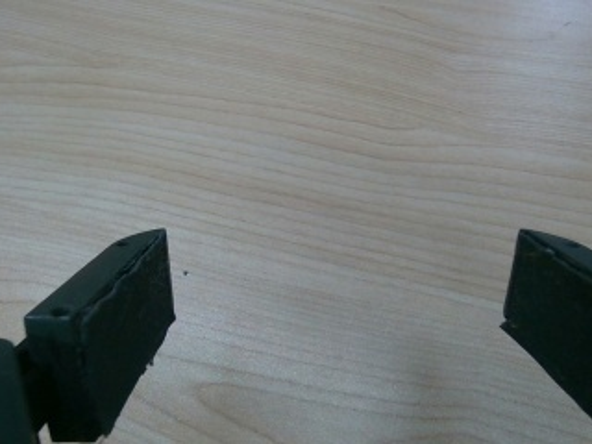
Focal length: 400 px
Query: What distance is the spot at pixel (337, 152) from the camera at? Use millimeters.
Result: Roughly 169 millimeters.
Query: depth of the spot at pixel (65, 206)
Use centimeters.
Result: Roughly 15.8 centimeters.
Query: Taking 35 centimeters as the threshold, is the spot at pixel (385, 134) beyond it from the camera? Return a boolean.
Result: False
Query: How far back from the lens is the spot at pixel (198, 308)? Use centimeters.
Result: Roughly 13.3 centimeters.
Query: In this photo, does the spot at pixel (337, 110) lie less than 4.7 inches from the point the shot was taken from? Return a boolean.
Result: False
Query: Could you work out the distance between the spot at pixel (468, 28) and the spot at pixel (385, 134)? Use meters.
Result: Roughly 0.096 meters.
